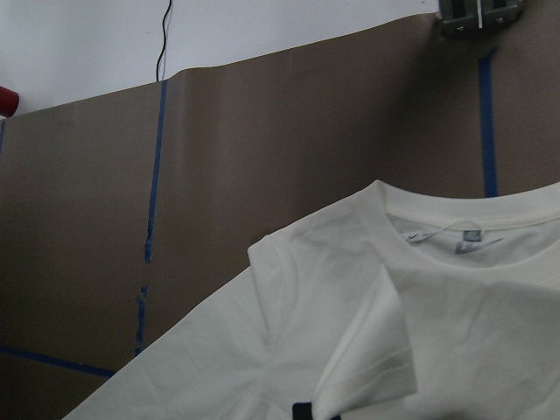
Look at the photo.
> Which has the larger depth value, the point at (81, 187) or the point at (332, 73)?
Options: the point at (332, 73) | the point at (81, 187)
the point at (81, 187)
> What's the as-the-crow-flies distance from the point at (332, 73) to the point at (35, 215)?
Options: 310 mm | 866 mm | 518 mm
518 mm
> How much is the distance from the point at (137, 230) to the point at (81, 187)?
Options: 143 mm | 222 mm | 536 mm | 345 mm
143 mm
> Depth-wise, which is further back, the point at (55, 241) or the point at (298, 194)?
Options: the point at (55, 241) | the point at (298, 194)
the point at (55, 241)
